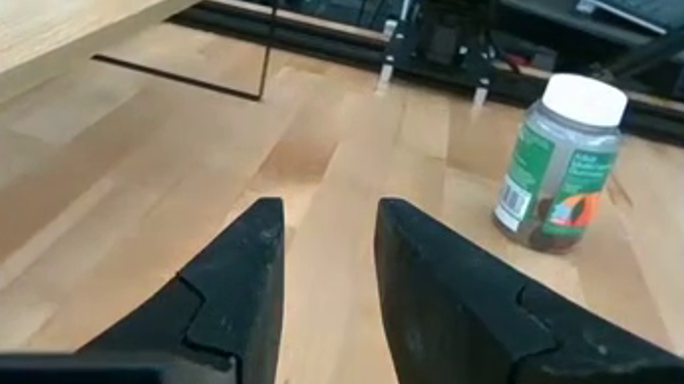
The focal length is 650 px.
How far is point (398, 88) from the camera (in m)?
0.764
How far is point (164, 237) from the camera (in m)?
0.412
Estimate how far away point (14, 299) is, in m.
0.341
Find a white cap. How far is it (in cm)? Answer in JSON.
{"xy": [579, 98], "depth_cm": 44.6}
